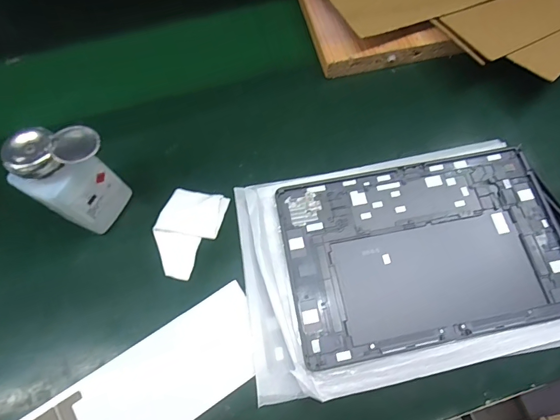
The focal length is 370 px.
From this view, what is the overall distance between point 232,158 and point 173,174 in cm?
6.4

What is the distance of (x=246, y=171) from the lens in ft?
1.27

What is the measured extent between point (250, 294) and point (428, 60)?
342mm

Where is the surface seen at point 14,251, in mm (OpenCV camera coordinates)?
(-251, 39, 371)

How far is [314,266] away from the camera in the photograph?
0.33 metres

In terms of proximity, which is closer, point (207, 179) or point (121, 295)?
point (121, 295)

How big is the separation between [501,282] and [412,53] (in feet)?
0.89

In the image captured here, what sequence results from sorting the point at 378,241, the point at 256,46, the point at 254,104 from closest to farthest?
the point at 378,241 → the point at 254,104 → the point at 256,46

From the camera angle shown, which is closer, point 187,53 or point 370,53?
point 370,53

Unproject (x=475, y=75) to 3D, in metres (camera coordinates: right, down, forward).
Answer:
(0.228, -0.157, 0.409)

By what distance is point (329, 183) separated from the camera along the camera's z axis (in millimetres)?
364

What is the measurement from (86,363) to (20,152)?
0.18m

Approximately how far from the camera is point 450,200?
349 millimetres

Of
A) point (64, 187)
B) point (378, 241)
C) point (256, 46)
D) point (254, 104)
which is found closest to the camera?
point (64, 187)

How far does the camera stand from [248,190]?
35.8 cm

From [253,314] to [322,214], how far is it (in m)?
0.11

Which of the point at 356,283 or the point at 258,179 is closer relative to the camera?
the point at 356,283

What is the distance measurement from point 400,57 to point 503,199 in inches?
7.86

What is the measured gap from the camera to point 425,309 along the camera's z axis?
0.31 m

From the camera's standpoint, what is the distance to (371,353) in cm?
30.0

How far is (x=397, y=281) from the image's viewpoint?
32.5 cm

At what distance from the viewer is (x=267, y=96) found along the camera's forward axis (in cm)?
43.1

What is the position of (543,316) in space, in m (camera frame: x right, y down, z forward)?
(0.230, 0.093, 0.302)
